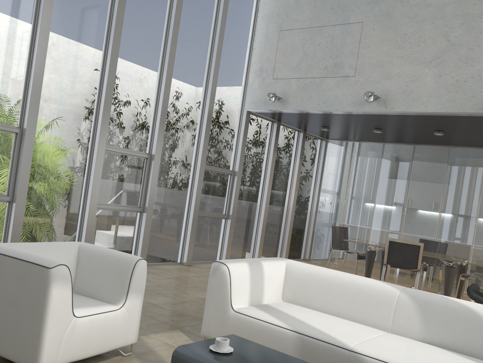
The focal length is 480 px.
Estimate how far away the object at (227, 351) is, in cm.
263.9
